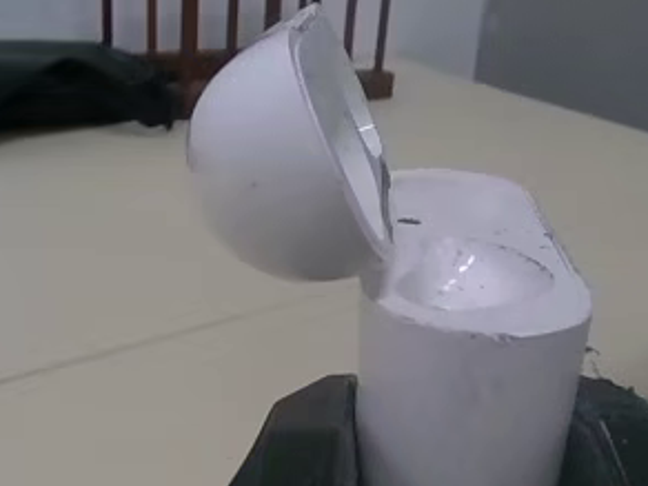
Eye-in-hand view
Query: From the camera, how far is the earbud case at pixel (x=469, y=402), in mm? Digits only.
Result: 73
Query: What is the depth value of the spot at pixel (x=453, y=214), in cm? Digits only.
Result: 9.1
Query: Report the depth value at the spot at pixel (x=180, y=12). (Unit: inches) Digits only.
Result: 27.0
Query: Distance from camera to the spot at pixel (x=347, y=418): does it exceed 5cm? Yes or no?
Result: Yes.
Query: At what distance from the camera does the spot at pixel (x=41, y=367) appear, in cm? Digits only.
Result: 29.0
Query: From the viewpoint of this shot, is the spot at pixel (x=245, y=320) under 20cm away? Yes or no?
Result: No.
